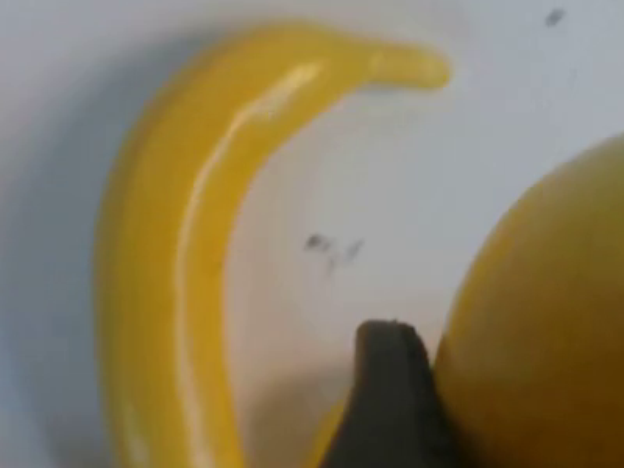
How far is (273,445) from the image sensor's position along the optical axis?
0.952 ft

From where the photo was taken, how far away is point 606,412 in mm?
86

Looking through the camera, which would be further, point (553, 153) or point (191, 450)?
point (553, 153)

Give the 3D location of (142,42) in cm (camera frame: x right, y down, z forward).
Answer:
(-5.2, -5.9, 28.9)

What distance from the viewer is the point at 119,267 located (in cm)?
24.6

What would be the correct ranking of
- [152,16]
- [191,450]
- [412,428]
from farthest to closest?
[152,16] > [191,450] > [412,428]

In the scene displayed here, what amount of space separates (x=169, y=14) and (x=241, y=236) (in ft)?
0.238

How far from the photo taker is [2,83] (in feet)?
0.944

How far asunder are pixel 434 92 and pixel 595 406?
0.214m

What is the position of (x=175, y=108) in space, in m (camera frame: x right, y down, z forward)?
(-0.037, -0.034, 0.255)

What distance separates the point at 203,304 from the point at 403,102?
0.092 m

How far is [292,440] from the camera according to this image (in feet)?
0.951

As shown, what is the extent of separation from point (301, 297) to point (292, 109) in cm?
6.2

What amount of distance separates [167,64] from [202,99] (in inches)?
1.65

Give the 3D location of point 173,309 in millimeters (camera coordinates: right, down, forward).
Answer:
(-36, 20, 246)

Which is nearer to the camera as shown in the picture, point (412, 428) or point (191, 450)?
point (412, 428)

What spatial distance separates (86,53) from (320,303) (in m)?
0.106

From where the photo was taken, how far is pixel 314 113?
26.6 centimetres

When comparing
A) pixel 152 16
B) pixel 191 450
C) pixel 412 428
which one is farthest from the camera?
pixel 152 16

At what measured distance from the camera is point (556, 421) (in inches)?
3.49

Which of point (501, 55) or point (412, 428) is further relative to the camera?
point (501, 55)

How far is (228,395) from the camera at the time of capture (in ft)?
0.860

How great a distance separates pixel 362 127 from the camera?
0.291m
